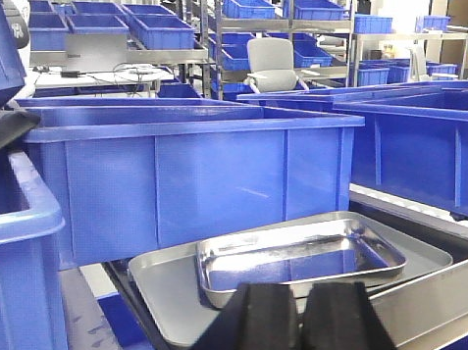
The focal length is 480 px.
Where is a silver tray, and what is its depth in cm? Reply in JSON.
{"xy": [341, 249], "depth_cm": 66.8}
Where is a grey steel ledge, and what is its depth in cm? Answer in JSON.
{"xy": [438, 308], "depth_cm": 54.9}
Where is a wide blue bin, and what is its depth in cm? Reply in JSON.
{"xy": [193, 171], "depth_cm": 66.6}
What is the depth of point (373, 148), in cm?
98.1
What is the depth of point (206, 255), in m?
0.634
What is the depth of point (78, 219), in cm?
59.5
